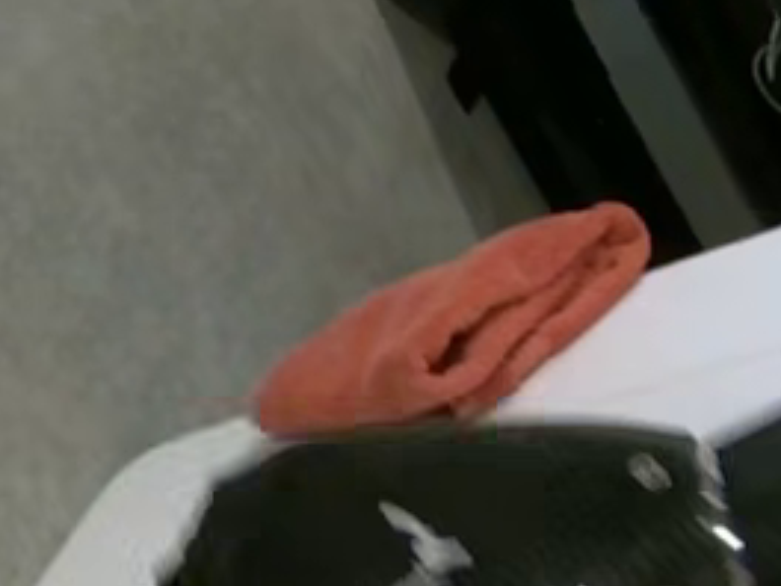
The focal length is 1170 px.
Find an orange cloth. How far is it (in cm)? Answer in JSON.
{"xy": [442, 344], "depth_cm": 67.0}
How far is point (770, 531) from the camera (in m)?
0.192
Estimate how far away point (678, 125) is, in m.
1.634
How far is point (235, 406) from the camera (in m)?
1.101
